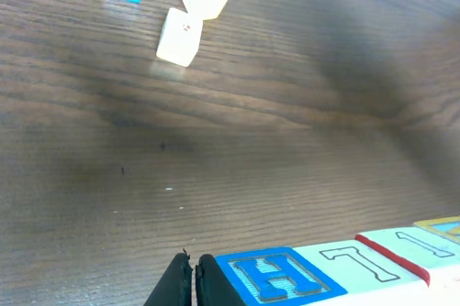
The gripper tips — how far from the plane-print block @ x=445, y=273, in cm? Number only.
8.5
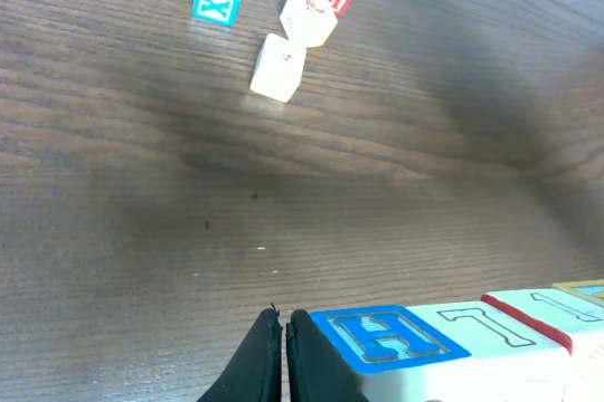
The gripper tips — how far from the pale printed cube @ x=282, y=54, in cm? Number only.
20.3
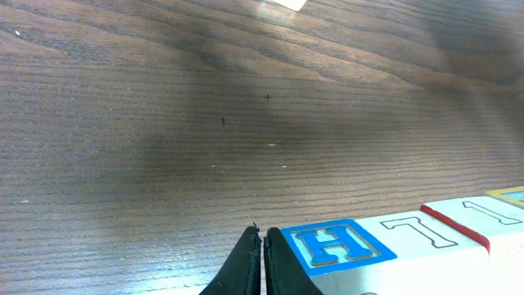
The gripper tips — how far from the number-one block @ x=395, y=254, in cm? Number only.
4.4
